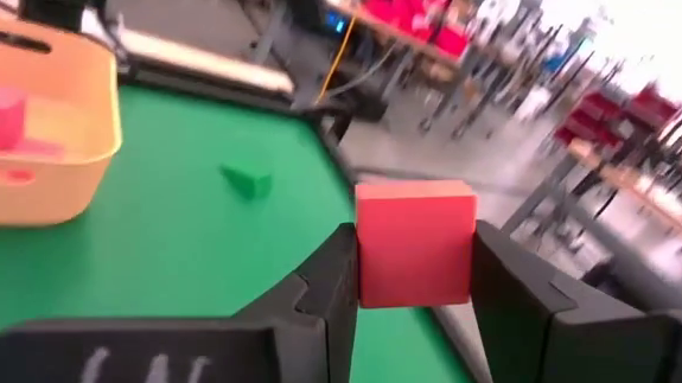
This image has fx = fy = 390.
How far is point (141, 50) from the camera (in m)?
0.547
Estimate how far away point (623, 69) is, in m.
3.954
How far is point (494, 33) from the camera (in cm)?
338.7
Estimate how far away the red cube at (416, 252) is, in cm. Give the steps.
Real size ≈ 3.2 cm
Edge pixels: (416, 180), (416, 305)
Size in the image = 305 − 180 = 125 px
Depth = focal length × real size ÷ size in the image = 390 × 3.2 ÷ 125 = 10.0 cm
